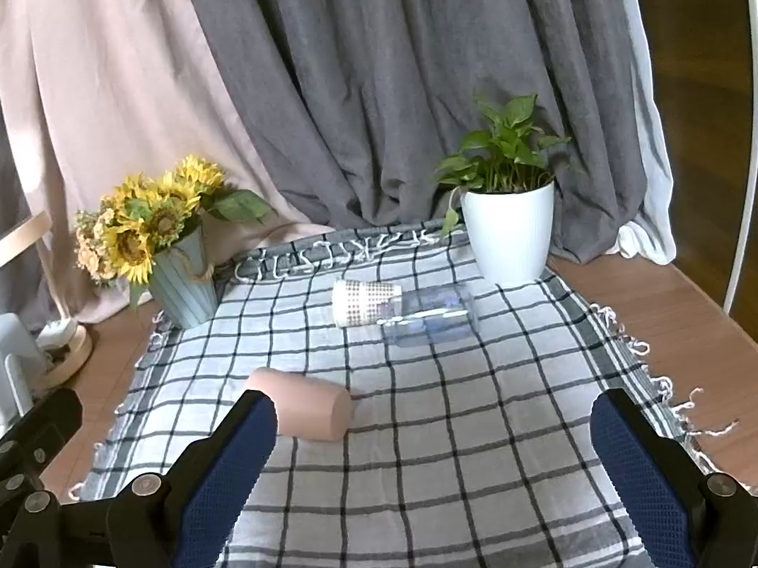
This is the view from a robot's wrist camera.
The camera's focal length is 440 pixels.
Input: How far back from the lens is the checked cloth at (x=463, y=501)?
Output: Approximately 13.9 inches.
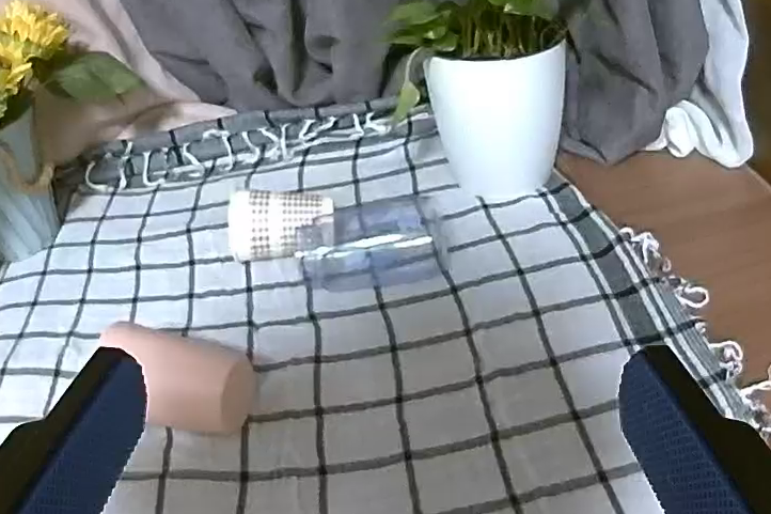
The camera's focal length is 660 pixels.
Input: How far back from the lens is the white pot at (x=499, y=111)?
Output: Approximately 23.0 inches.
